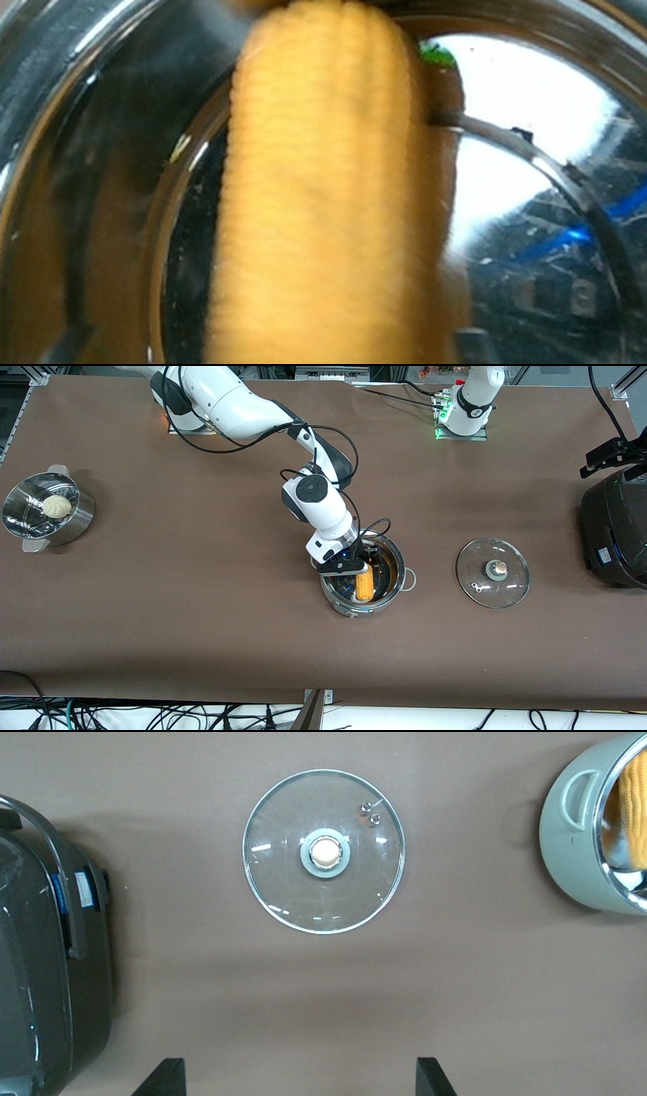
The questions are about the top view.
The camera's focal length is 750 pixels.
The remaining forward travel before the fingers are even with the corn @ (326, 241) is 2.0 centimeters.
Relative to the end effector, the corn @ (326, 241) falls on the right.
